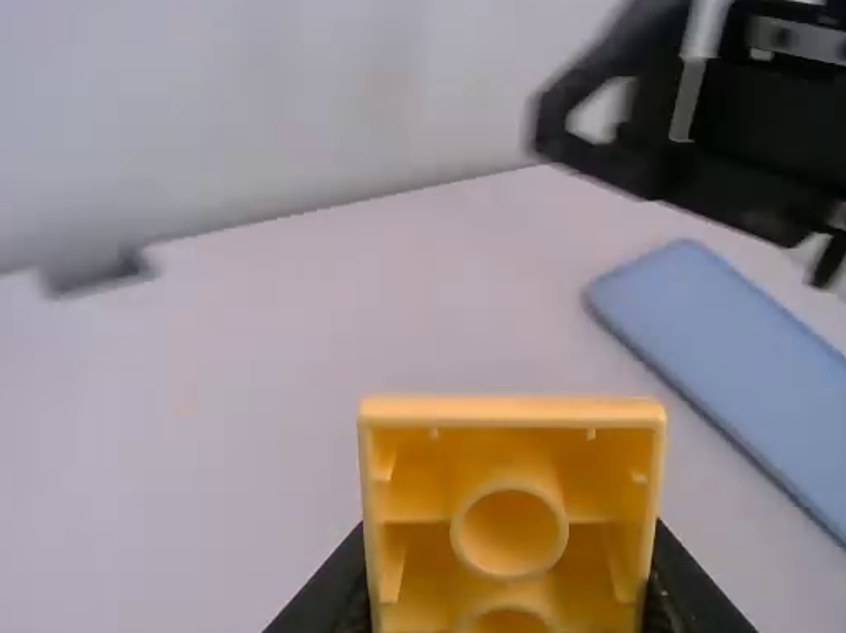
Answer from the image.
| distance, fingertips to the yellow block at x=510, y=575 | 0.018 m |
